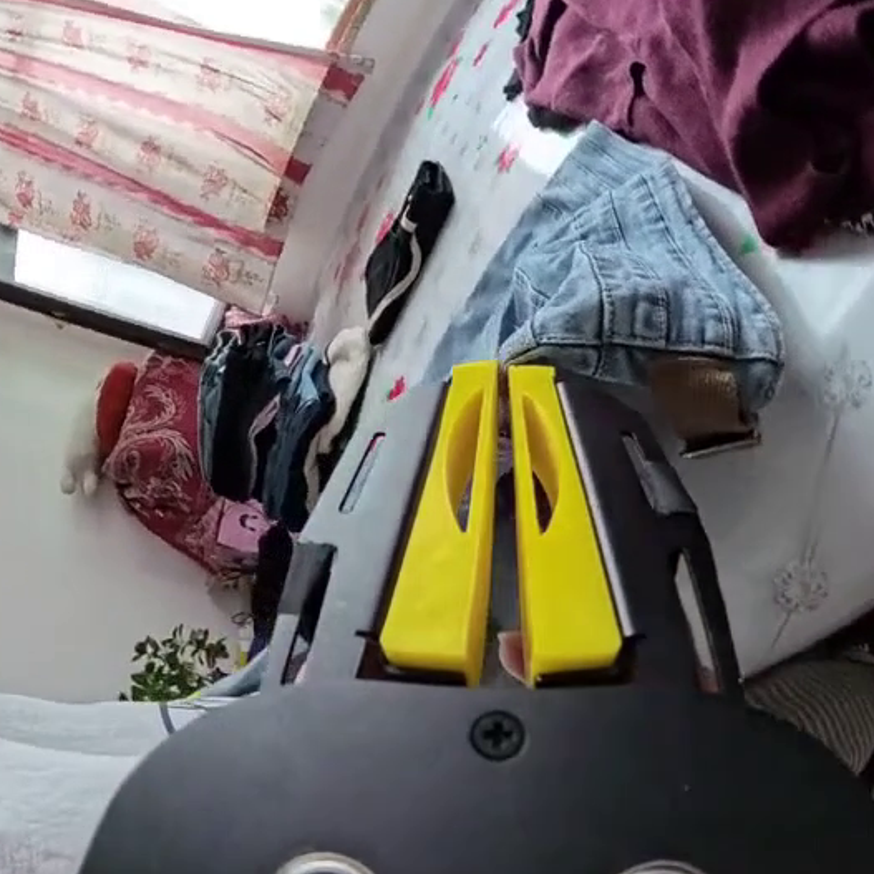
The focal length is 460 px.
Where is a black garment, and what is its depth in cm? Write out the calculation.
Pixel: (398, 257)
Edges: (368, 318), (442, 169)
Span in the image = √((442 − 368)² + (318 − 169)²) = 166 px
True span ≈ 47.2 cm
Depth = focal length × true span / span in the image = 460 × 47.2 / 166 = 130.8 cm
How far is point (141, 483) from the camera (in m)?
1.94
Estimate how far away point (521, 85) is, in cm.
96.2
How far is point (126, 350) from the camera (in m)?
2.29
